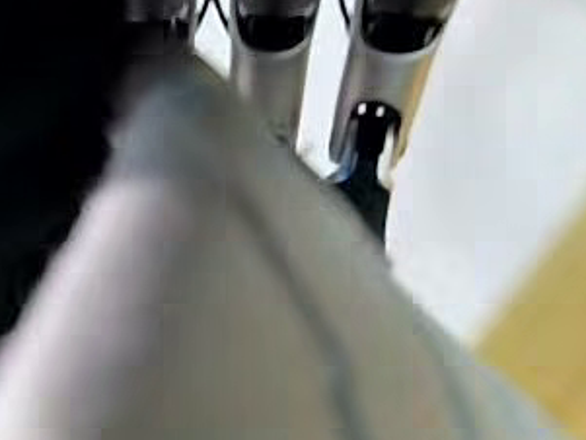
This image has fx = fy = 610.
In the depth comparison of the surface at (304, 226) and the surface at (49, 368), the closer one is the surface at (49, 368).
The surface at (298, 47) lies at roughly 12.6 cm from the camera.
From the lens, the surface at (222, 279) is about 6.1 cm away.
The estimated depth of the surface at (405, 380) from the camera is 7.6 cm.
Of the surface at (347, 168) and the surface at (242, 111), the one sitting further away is the surface at (347, 168).
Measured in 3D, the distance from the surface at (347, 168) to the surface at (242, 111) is 5.8 cm.
